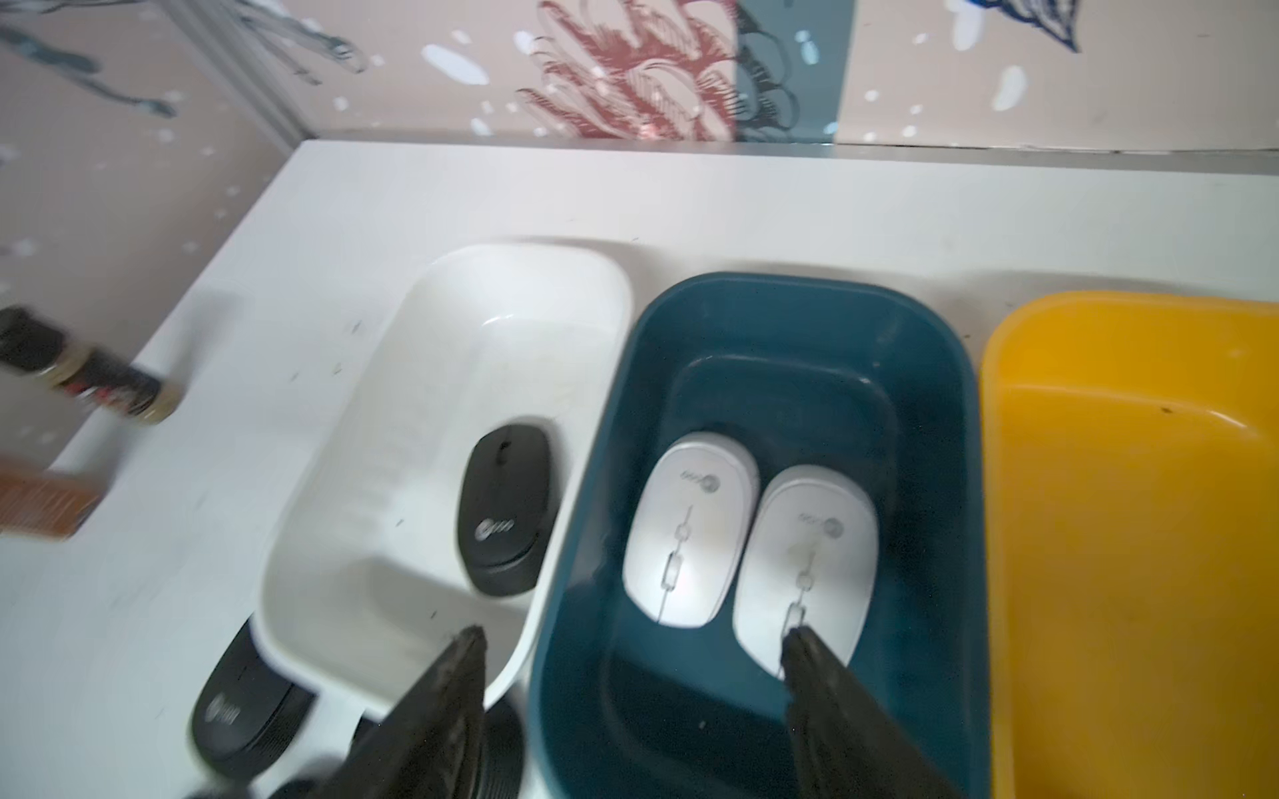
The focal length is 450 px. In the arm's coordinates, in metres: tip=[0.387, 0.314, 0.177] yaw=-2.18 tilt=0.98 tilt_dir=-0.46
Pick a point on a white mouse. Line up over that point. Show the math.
White mouse: at (690, 525)
Spot straight below the gripper: (705, 656)
Gap right in the image ≈ -0.002 m
Gap up in the image ≈ 0.055 m
Image right, in the arm's axes = (cos(yaw), sin(yaw)) = (cos(-2.18), sin(-2.18)) = (-0.572, -0.820)
Image up, in the arm's axes = (-sin(yaw), cos(yaw)) = (0.820, -0.572)
Move = gap right · image right + gap up · image up = -0.002 · (-0.572, -0.820) + 0.055 · (0.820, -0.572) = (0.046, -0.030) m
Goal = tip + move = (0.387, 0.314) + (0.046, -0.030) = (0.433, 0.284) m
Distance to move = √(0.046² + (-0.030)²) = 0.055 m
Lined up to begin with (within 0.02 m)? 0.055 ≥ 0.02, so no
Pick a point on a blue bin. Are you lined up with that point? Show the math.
Blue bin: at (823, 370)
Spot straight below the gripper: (705, 656)
Gap right in the image ≈ 0.083 m
Gap up in the image ≈ 0.145 m
Image right, in the arm's axes = (cos(yaw), sin(yaw)) = (cos(-2.18), sin(-2.18)) = (-0.572, -0.820)
Image up, in the arm's axes = (-sin(yaw), cos(yaw)) = (0.820, -0.572)
Move = gap right · image right + gap up · image up = 0.083 · (-0.572, -0.820) + 0.145 · (0.820, -0.572) = (0.071, -0.151) m
Goal = tip + move = (0.387, 0.314) + (0.071, -0.151) = (0.458, 0.163) m
Distance to move = √(0.071² + (-0.151)²) = 0.167 m
Lined up (within 0.02 m)? 0.167 ≥ 0.02, so no
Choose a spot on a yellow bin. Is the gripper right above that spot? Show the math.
Yellow bin: at (1130, 387)
Spot straight below the gripper: (705, 656)
Gap right in the image ≈ 0.232 m
Gap up in the image ≈ 0.118 m
Image right, in the arm's axes = (cos(yaw), sin(yaw)) = (cos(-2.18), sin(-2.18)) = (-0.572, -0.820)
Image up, in the arm's axes = (-sin(yaw), cos(yaw)) = (0.820, -0.572)
Move = gap right · image right + gap up · image up = 0.232 · (-0.572, -0.820) + 0.118 · (0.820, -0.572) = (-0.036, -0.258) m
Goal = tip + move = (0.387, 0.314) + (-0.036, -0.258) = (0.351, 0.056) m
Distance to move = √((-0.036)² + (-0.258)²) = 0.260 m
Lined up (within 0.02 m)? 0.260 ≥ 0.02, so no
